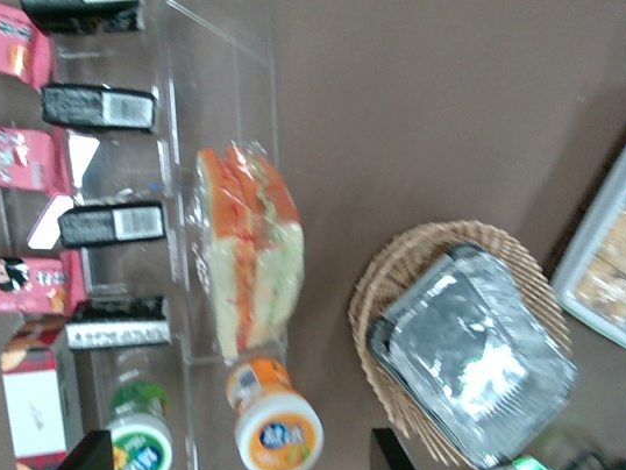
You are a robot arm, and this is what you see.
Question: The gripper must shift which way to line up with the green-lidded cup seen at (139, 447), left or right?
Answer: left

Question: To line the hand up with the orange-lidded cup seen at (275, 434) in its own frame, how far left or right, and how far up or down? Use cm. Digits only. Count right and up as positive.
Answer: 1.0, -5.8

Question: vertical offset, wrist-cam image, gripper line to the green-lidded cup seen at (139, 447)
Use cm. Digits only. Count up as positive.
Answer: -9.0

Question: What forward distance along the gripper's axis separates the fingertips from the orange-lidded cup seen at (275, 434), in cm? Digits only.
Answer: 11.7

